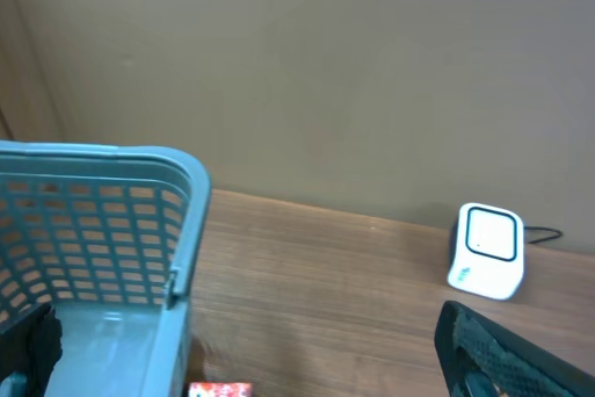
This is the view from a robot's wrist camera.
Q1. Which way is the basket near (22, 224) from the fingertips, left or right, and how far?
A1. 10.4 in to the left.

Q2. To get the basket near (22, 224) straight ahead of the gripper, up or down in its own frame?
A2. It's down in the gripper's frame.

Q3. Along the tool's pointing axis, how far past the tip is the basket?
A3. Roughly 11.9 in ahead of the tips.

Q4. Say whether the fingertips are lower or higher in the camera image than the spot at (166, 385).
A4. The fingertips are higher in the camera image.

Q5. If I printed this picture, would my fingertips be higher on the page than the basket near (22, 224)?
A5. No.

